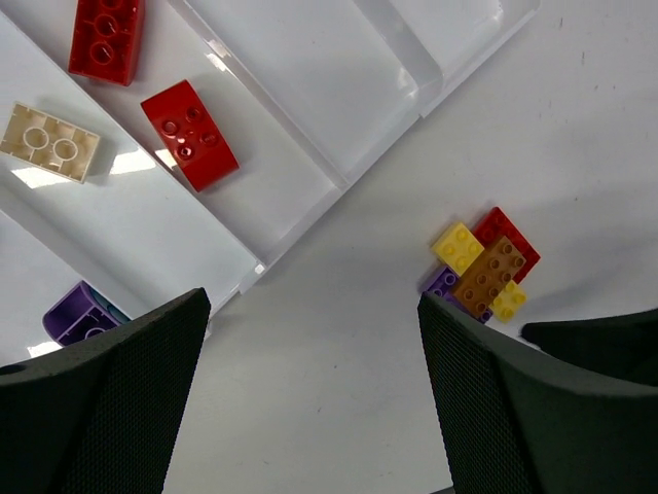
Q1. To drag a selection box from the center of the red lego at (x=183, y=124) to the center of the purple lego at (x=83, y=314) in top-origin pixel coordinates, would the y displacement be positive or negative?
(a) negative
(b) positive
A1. (b)

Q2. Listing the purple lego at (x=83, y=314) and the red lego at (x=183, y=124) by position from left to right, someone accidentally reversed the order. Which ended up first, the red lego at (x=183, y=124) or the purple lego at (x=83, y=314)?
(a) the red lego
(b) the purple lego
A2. (a)

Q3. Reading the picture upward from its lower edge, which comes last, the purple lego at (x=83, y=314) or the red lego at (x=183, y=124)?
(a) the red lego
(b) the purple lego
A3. (a)

